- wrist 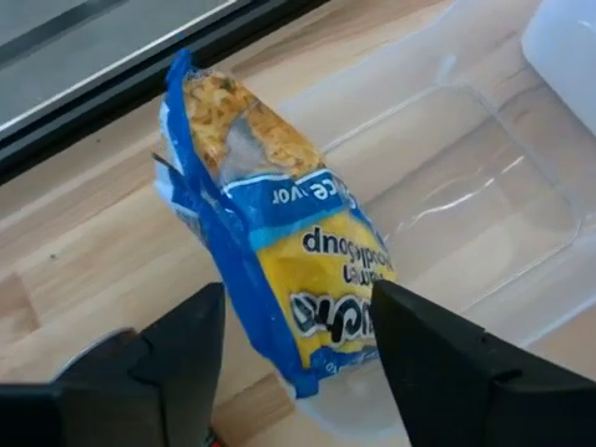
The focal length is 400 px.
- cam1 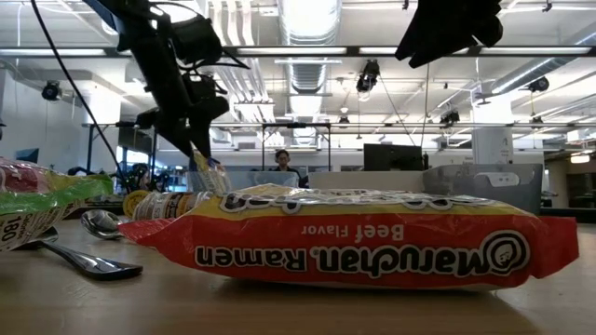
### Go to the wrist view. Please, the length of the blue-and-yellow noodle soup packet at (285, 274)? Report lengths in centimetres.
12.6 centimeters or so.

